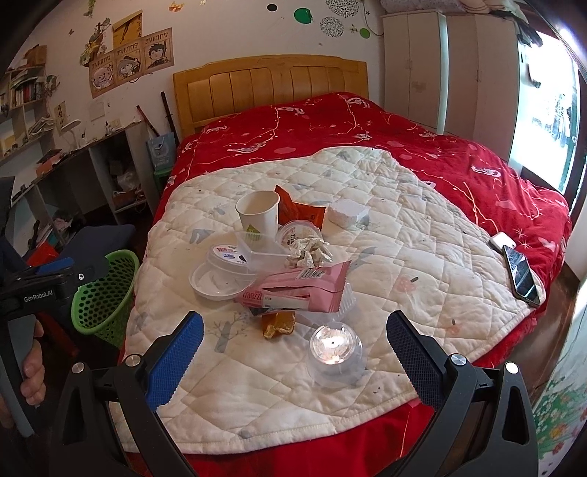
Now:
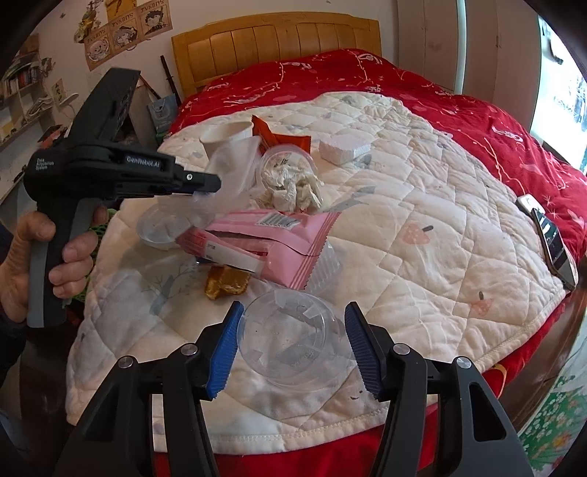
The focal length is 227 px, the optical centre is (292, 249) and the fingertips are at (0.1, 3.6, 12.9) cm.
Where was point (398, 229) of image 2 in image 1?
[393, 281]
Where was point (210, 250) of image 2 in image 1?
[268, 301]
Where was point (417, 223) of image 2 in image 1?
[406, 276]
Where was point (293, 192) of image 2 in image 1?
[309, 258]
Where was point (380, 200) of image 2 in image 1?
[379, 260]
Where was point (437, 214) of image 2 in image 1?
[421, 267]
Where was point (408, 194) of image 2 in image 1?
[399, 251]
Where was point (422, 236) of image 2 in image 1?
[410, 285]
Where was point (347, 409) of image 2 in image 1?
[372, 400]
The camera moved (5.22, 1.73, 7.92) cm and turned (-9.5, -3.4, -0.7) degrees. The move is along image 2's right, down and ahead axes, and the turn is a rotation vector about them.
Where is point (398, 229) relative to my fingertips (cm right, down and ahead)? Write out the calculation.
Match in image 1: (393, 281)
Lens distortion: too large to triangulate
Depth ~ 19.2 cm
Right of the camera ~ 9.8 cm
Down from the camera ~ -1.9 cm
From the fingertips = (right, down, depth) - fingertips = (9.8, -1.9, 19.2) - (0.1, 3.6, 12.9) = (9.7, -5.5, 6.3) cm
Between the fingers? no
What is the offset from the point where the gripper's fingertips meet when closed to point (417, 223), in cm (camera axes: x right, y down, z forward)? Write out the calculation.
Match in image 1: (406, 276)
Lens distortion: too large to triangulate
Depth ~ 19.2 cm
Right of the camera ~ 11.9 cm
Down from the camera ~ -2.5 cm
From the fingertips = (right, down, depth) - fingertips = (11.9, -2.5, 19.2) - (0.1, 3.6, 12.9) = (11.8, -6.1, 6.3) cm
Between the fingers? no
